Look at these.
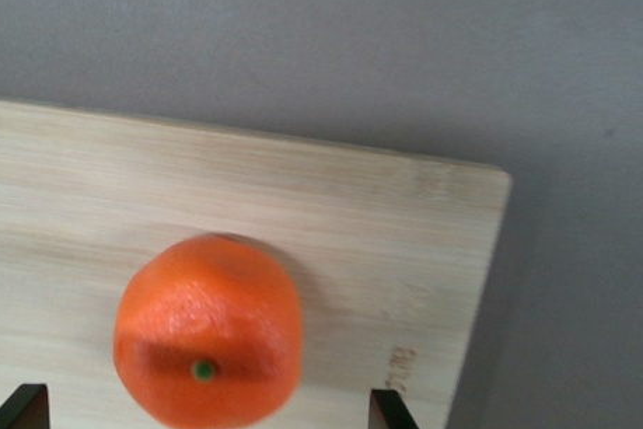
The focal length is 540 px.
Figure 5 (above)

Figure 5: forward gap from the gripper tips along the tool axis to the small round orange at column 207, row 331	0.023 m
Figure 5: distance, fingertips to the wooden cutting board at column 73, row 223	0.112 m
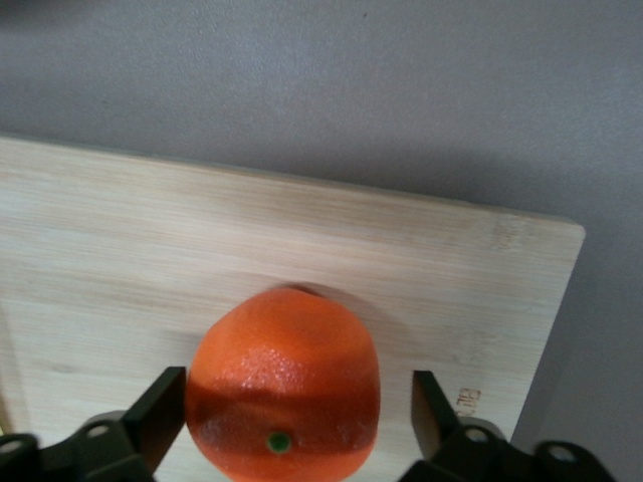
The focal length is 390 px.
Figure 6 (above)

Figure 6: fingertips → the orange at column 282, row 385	0.044 m
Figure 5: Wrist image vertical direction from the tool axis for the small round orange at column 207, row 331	Up
